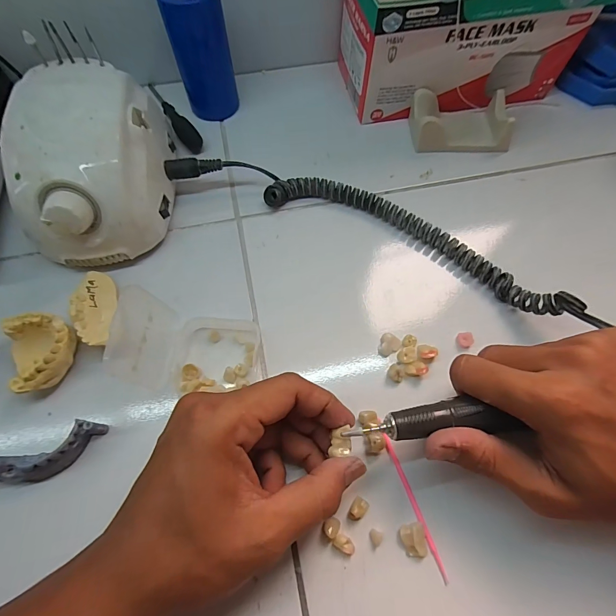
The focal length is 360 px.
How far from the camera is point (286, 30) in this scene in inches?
17.88

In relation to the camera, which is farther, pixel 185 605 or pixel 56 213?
pixel 56 213

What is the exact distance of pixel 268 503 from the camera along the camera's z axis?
0.173 meters

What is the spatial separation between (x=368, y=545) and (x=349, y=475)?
55 millimetres

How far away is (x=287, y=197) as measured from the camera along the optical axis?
31.1 centimetres

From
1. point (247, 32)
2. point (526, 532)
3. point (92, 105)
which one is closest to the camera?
point (526, 532)

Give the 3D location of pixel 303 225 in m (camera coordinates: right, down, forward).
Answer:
(-0.004, -0.072, 0.313)

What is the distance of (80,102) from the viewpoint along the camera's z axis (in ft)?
0.820

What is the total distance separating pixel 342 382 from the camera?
0.259 metres

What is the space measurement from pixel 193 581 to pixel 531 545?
0.648 ft

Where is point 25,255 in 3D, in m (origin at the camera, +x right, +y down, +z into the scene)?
(-0.237, -0.044, 0.299)

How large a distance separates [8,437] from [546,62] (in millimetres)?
534

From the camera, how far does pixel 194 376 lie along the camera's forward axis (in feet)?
0.831

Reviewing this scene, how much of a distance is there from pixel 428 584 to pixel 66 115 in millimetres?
379

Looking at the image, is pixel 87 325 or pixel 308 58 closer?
pixel 87 325

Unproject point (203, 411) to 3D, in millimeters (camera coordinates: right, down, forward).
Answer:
(-51, 51, 173)

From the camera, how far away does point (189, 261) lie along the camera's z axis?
0.972 feet

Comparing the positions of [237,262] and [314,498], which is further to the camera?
[237,262]

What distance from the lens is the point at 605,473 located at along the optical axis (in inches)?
6.68

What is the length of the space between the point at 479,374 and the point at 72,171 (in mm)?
290

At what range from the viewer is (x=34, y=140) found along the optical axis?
0.792ft

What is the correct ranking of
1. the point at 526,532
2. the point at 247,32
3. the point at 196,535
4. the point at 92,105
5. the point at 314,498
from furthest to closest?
1. the point at 247,32
2. the point at 92,105
3. the point at 526,532
4. the point at 314,498
5. the point at 196,535

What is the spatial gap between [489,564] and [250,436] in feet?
0.553
